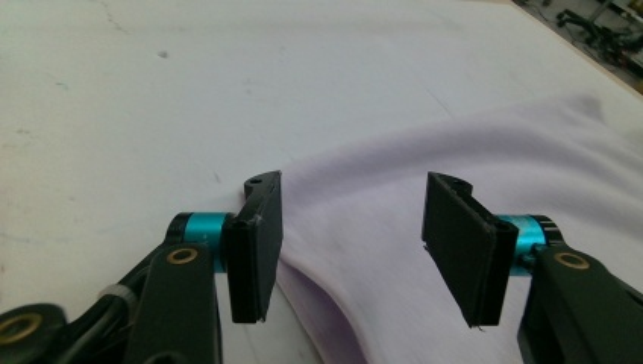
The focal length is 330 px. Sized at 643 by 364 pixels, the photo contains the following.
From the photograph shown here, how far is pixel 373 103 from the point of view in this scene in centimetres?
23.8

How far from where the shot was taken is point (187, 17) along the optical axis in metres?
0.24

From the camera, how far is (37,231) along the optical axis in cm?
12.5

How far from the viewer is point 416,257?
16.8 cm

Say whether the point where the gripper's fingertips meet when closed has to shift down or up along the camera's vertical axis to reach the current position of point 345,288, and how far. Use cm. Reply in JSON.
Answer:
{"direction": "down", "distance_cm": 4.0}

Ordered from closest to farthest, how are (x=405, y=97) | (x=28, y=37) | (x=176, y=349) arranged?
1. (x=176, y=349)
2. (x=28, y=37)
3. (x=405, y=97)

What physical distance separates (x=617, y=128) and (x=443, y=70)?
203mm

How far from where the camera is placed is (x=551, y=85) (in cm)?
35.5

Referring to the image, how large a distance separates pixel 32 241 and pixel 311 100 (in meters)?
0.16

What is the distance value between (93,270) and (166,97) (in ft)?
0.34

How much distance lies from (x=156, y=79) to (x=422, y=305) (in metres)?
0.19

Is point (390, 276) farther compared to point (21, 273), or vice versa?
point (390, 276)

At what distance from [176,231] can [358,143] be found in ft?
0.48

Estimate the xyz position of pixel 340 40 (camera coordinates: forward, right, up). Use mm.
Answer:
(281, 16, 121)

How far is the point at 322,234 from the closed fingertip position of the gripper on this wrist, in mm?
51

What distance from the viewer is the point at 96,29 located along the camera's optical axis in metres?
0.20

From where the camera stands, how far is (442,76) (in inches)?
11.53

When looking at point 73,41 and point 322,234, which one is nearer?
point 322,234

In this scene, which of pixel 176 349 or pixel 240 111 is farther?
pixel 240 111

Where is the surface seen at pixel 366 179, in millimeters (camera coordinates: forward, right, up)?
(191, 26, 1)

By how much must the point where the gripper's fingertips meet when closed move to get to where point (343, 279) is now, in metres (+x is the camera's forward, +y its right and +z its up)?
(0.036, 0.000, -0.037)

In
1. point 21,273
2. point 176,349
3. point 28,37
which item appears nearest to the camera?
point 176,349

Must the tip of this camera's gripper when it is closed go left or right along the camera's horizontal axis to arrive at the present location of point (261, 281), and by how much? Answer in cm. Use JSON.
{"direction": "left", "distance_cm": 2.3}

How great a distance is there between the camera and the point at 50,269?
11.9cm

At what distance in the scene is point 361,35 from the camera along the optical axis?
297mm

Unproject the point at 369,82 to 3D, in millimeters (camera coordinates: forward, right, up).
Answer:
(254, 37, 77)

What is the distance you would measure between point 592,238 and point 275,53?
0.25 m
